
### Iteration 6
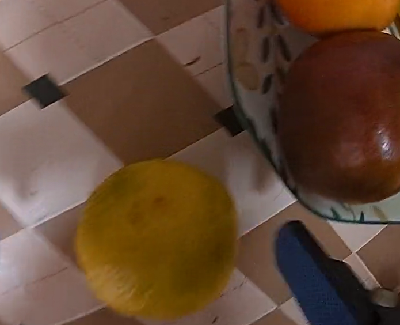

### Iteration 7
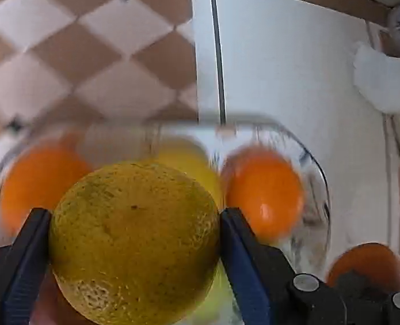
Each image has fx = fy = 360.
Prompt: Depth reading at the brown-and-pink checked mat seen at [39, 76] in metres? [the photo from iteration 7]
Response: I'd estimate 0.243 m.


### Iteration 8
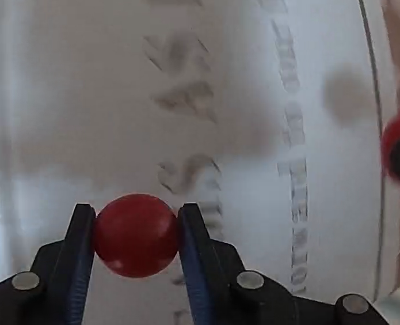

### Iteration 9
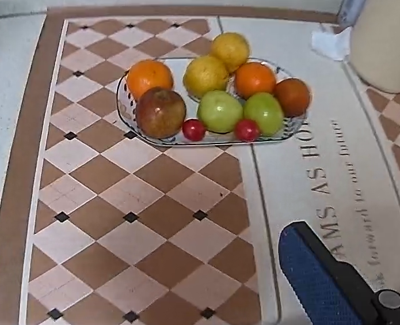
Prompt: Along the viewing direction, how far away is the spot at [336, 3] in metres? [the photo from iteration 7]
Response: Close to 0.379 m.


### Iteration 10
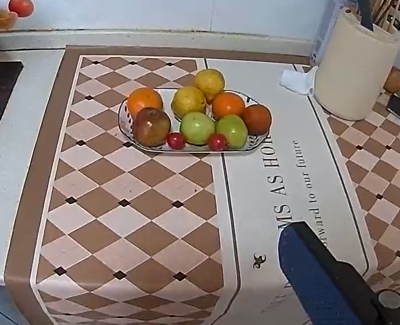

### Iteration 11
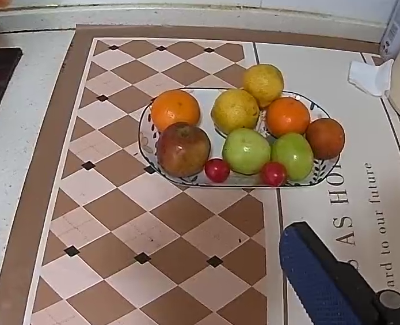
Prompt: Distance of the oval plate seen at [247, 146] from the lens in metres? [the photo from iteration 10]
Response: About 0.633 m.

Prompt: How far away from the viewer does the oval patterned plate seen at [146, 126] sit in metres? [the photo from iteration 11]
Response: About 0.466 m.

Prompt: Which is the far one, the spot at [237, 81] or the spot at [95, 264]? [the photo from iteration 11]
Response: The spot at [237, 81] is more distant.

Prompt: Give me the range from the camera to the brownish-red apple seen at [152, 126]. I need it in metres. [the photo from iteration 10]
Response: I'd say 0.568 m.

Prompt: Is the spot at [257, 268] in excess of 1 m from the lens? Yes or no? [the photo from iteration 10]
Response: No.

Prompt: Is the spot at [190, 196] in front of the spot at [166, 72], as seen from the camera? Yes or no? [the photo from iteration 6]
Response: Yes.

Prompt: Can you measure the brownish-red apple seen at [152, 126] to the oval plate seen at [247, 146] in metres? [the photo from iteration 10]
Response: approx 0.178 m

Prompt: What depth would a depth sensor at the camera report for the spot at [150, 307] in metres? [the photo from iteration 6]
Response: I'd say 0.107 m.

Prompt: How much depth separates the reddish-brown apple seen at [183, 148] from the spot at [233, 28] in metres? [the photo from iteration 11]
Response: The gap is 0.225 m.

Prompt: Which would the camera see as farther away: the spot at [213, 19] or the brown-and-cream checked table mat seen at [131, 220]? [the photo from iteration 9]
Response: The spot at [213, 19] is further away.

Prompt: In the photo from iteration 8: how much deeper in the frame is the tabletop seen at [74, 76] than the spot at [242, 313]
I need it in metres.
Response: My estimate is 0.076 m.

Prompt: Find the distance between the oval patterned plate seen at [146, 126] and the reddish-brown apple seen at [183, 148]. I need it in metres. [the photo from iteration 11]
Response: Looks like 0.086 m.

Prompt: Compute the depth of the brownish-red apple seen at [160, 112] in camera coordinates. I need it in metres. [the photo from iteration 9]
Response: I'd estimate 0.426 m.

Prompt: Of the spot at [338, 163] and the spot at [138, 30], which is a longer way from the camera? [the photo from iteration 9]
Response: I think the spot at [138, 30].

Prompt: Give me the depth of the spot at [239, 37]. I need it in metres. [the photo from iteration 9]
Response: Depth: 0.494 m.

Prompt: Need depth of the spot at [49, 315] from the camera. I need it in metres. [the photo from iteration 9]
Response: Roughly 0.343 m from the viewpoint.

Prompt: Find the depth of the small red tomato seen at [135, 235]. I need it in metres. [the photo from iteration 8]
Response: It's roughly 0.109 m from the lens.

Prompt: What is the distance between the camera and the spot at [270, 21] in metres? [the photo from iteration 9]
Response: About 0.659 m.

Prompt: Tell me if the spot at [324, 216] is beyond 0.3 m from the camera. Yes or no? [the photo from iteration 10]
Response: Yes.

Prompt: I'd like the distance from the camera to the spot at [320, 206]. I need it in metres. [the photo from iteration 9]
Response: It's 0.462 m away.

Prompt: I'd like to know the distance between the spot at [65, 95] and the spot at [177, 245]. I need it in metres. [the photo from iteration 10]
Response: 0.385 m or so.

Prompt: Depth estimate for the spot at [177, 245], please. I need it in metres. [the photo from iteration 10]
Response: The spot at [177, 245] sits about 0.512 m away.

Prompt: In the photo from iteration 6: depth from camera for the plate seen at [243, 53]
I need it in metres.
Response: Close to 0.130 m.

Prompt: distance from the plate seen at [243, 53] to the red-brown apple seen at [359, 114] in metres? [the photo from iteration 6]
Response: About 0.051 m apart.

